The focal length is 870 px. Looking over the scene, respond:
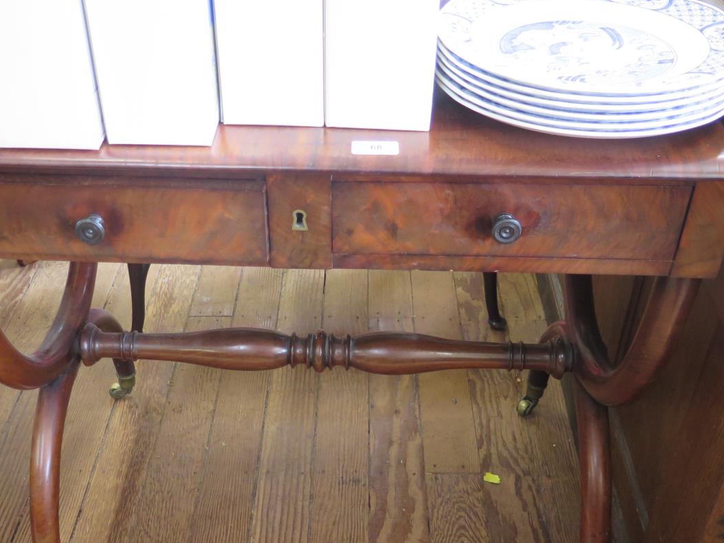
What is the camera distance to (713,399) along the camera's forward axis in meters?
1.13

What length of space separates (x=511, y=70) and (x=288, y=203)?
274 millimetres

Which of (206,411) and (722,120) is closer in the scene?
(722,120)

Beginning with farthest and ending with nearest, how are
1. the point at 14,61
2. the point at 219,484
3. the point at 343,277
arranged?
the point at 343,277, the point at 219,484, the point at 14,61

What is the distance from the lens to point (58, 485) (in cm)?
129

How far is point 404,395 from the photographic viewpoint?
71.4 inches

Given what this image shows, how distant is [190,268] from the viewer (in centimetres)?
219

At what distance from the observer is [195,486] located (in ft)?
5.17

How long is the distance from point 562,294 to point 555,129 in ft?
3.40

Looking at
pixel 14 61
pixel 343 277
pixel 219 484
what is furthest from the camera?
pixel 343 277

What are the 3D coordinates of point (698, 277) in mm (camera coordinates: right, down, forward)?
(382, 8, 1015)

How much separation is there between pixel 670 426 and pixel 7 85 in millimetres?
1004

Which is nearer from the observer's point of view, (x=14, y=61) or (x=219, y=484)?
(x=14, y=61)

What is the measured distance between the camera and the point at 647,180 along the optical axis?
3.05 feet

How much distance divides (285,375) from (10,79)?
106cm

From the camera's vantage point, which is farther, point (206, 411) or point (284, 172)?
point (206, 411)

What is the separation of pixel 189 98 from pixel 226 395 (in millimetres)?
984

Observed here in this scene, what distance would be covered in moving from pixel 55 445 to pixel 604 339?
3.31 ft

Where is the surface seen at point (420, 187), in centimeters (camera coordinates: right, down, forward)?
(6, -9, 95)

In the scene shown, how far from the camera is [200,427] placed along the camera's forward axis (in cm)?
170

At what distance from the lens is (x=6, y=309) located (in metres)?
2.03

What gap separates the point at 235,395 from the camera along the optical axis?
1.79 meters

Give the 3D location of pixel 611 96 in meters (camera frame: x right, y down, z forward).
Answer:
(0.25, -0.17, 0.89)
